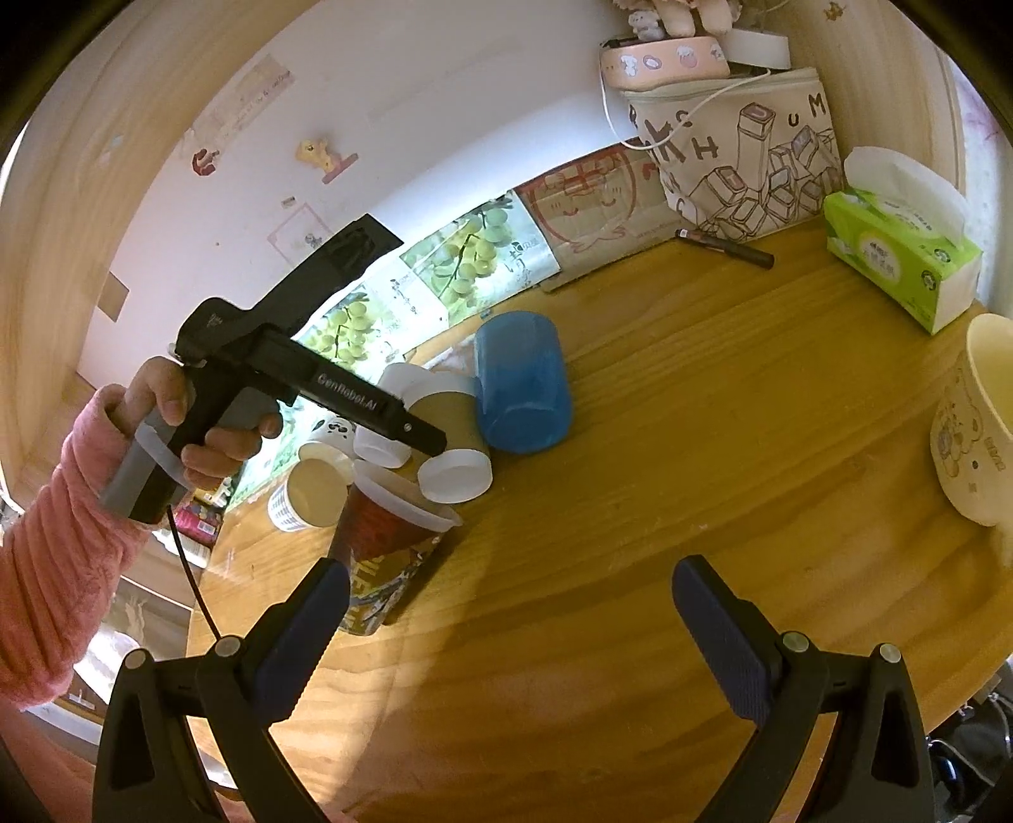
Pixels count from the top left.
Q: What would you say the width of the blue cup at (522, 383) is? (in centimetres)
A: 6.9 centimetres
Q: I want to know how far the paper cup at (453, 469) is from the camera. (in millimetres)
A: 256 millimetres
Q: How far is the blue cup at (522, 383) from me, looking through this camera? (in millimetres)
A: 256 millimetres
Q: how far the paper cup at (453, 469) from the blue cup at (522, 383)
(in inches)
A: 2.9 inches
